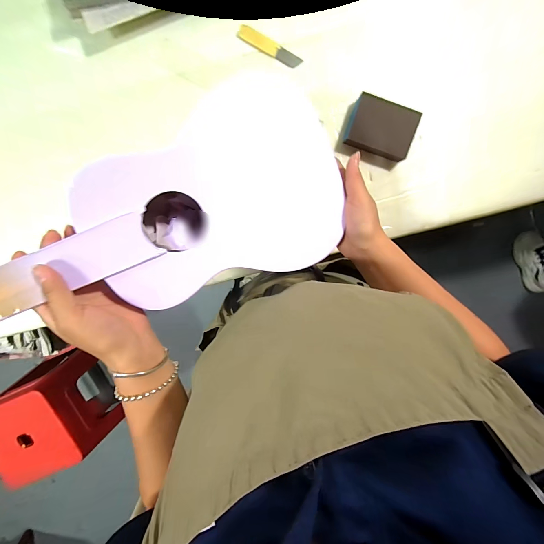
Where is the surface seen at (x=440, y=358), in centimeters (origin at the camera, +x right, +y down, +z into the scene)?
(10.2, 5.3, 16.4)

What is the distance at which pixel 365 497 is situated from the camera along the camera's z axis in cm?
12.5

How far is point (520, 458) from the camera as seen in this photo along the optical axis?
126mm

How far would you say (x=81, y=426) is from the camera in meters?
0.863

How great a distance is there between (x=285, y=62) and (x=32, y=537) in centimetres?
239.5

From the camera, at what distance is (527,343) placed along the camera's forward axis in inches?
47.88

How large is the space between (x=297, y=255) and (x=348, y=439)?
0.687ft

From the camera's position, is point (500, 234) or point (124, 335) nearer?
point (124, 335)

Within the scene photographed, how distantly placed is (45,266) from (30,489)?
6.397 feet

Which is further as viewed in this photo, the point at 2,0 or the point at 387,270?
the point at 2,0

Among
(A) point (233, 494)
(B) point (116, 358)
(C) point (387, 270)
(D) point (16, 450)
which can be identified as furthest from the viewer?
(D) point (16, 450)

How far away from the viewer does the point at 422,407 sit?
0.140 m

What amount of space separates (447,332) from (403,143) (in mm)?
336

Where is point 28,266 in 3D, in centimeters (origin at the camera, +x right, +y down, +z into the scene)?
(-20.5, -0.5, 22.7)

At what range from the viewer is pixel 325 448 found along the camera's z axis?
0.133m

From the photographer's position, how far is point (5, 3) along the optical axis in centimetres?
38.7

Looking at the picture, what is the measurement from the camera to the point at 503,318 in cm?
126.6

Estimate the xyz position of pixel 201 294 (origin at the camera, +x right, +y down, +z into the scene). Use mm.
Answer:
(-263, 85, 1007)

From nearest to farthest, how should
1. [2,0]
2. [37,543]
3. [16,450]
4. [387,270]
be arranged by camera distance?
1. [387,270]
2. [2,0]
3. [16,450]
4. [37,543]

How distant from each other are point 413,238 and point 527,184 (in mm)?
948

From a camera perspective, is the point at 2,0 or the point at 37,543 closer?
the point at 2,0

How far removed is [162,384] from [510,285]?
151.5 centimetres

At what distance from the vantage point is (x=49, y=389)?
80.3 centimetres
